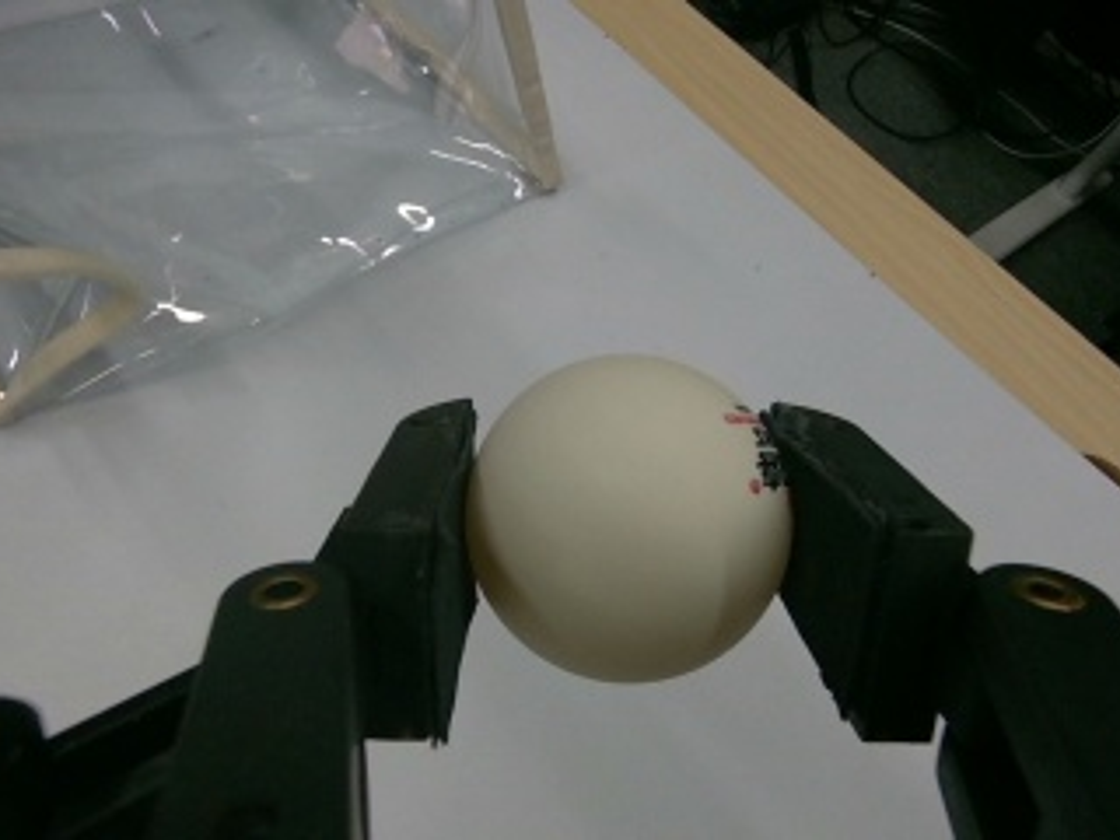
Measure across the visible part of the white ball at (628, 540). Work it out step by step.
Real span ≈ 3.7 cm
Edge pixels: (628, 358), (628, 680)
Apparent span = 680 - 358 = 322 px
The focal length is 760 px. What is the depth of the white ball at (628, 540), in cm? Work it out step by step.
Depth = focal length × real span / apparent span = 760 × 3.7 / 322 = 8.7 cm
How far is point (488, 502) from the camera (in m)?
0.086
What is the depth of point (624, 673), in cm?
8.5
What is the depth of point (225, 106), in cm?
34.8
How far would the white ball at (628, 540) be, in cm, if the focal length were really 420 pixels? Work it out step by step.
Depth = focal length × real span / apparent span = 420 × 3.7 / 322 = 4.8 cm
